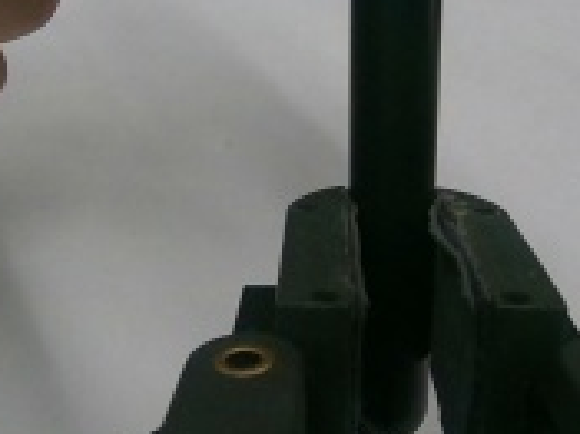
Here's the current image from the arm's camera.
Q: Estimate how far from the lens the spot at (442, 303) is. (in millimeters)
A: 89
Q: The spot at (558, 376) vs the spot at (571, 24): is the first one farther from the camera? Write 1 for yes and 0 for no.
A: 0
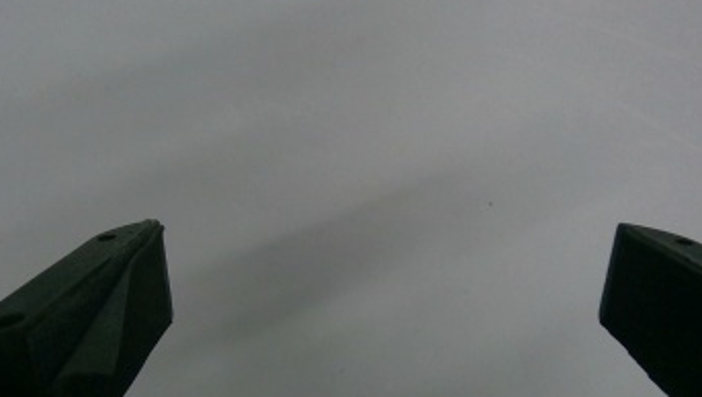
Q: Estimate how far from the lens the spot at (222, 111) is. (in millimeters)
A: 153
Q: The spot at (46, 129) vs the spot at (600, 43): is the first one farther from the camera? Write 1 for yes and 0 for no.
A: 0
